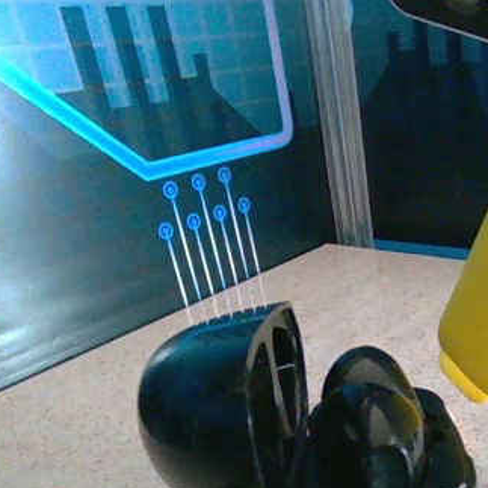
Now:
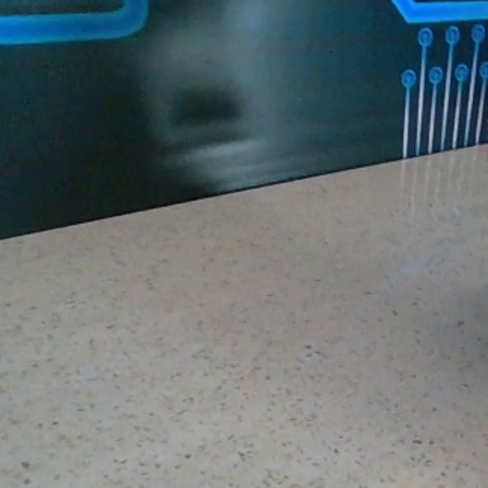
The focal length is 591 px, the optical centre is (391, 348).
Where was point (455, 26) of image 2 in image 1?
[199, 173]
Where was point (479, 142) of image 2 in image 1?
[261, 271]
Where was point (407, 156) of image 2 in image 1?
[189, 303]
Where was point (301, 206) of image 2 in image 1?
[77, 385]
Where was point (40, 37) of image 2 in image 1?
out of view
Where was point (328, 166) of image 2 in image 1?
[105, 336]
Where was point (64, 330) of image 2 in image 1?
out of view
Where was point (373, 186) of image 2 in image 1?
[156, 342]
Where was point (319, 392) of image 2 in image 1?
out of view
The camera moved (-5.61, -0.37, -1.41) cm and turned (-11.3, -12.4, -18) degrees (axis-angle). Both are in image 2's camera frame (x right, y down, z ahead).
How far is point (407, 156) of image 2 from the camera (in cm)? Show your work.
Match in image 1: (189, 303)
Lens distortion: small
Without the rotation = (189, 303) rotated by (11.3, 12.4, 18) degrees = (358, 147)
Shift in x = 358 − 407 = -49 px
Pixels from centre = 358 − 391 = -33 px
Depth = (focal length × move right − pixels from centre × move ahead) ÷ shift = (591 × (-5.61) − (-33) × (-1.41)) ÷ (-49) = (-3315.51 − 46.53) ÷ (-49) = -3362.04 ÷ (-49) = 68.6 cm
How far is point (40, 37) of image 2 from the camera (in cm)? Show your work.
Match in image 1: out of view, so can't triangulate
Depth by eye ≈ 42.8 cm
